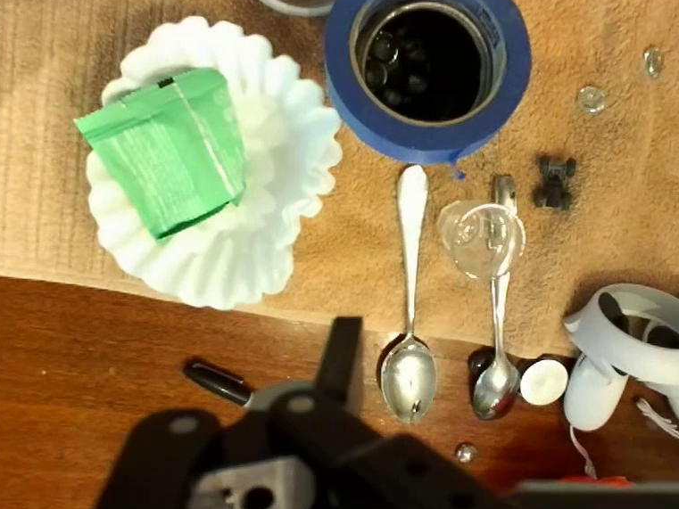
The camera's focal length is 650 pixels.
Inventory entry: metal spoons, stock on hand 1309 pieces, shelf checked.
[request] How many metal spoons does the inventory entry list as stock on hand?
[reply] 1309 pieces
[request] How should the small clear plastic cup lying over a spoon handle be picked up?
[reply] Gently, without squeezing it hard
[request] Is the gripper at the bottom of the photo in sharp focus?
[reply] No, it looks blurry
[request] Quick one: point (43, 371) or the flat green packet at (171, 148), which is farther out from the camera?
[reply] That's point (43, 371).
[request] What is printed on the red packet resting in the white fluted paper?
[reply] The packet is green, not red
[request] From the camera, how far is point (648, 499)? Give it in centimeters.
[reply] 9.0 centimetres.
